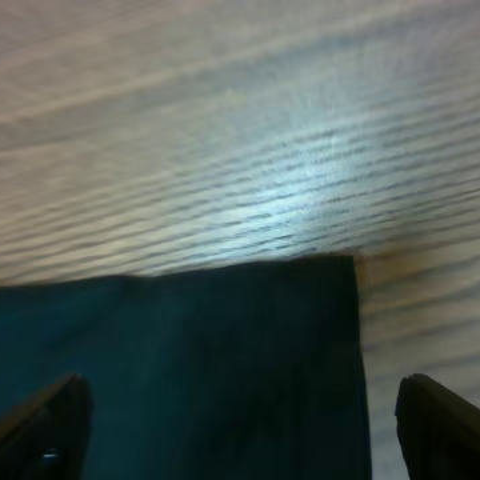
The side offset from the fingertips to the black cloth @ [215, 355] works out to 0.011 m to the left.
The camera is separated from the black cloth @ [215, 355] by 0.167 m.
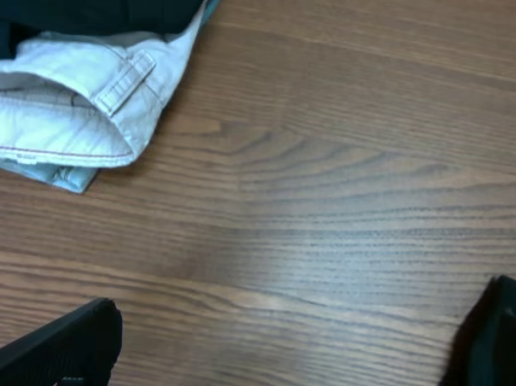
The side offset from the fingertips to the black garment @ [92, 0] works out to 0.120 m to the left.
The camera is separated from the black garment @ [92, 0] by 0.216 m.
